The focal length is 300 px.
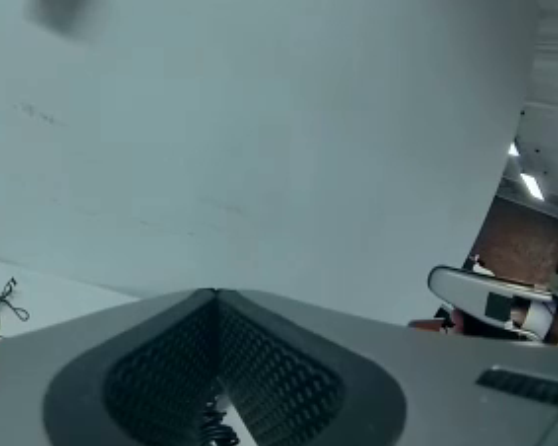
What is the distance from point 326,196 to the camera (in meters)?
0.811

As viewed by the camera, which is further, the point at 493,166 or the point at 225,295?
the point at 493,166

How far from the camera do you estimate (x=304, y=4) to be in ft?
1.771

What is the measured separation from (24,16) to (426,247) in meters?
1.473

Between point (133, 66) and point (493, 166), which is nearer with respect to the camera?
point (133, 66)

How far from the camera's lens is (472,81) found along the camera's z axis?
1.007m

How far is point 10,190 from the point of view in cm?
41.7

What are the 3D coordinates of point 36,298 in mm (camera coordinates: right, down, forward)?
(-435, 168, 455)

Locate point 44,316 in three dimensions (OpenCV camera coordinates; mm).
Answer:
(-396, 189, 435)

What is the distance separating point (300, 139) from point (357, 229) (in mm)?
386

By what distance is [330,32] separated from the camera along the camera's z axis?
1.976ft

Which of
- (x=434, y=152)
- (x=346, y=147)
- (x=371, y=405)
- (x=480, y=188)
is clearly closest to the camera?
(x=371, y=405)

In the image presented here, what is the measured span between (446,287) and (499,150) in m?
1.547

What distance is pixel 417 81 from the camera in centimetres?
82.8

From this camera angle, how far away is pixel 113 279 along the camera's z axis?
605mm

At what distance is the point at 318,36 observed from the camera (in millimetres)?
592

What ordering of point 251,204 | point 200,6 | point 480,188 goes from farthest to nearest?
point 480,188, point 251,204, point 200,6

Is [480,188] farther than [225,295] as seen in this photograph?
Yes

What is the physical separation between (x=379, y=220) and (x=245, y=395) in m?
0.946

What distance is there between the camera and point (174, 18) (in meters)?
0.428

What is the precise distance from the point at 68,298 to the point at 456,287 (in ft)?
2.022

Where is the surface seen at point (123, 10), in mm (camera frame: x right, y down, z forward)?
(-264, -357, 377)

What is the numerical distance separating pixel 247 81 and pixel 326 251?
548mm
